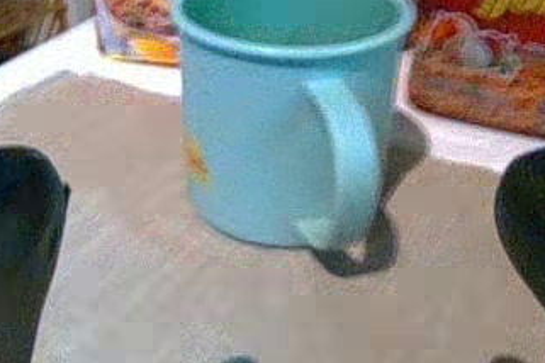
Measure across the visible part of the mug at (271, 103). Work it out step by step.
Real size ≈ 7.4 cm
Opposite edges: (181, 86), (393, 126)
Apparent size = √((393 − 181)² + (126 − 86)²) = 216 px
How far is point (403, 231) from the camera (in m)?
0.248
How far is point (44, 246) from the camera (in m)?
0.088
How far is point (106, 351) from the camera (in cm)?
20.3
